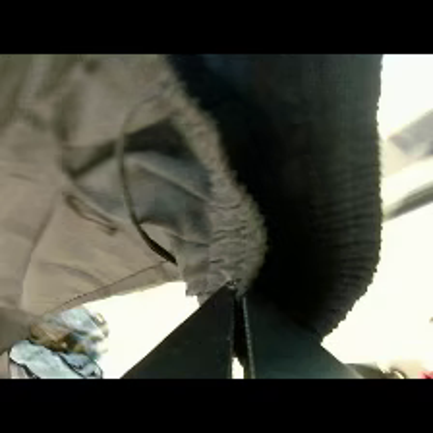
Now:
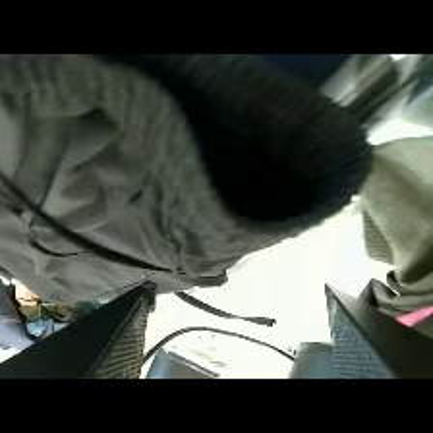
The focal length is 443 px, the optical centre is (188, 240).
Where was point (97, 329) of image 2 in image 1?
on the gripper
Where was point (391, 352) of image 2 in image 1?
on the gripper
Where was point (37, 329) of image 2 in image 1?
[18, 352]
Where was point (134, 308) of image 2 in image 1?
on the gripper
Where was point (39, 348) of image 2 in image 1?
on the gripper
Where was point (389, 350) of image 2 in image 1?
on the gripper
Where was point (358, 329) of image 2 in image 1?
on the gripper
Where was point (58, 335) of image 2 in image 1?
on the gripper
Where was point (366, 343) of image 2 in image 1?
on the gripper
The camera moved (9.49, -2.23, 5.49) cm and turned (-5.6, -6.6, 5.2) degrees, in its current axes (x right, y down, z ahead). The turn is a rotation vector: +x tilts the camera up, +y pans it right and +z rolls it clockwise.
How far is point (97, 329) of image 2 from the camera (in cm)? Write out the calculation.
Match in image 1: it moves with the camera, so can't triangulate
Depth by eye ≈ 12.4 cm
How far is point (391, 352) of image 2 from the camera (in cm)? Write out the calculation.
Match in image 1: it moves with the camera, so can't triangulate
Depth by eye ≈ 11.1 cm
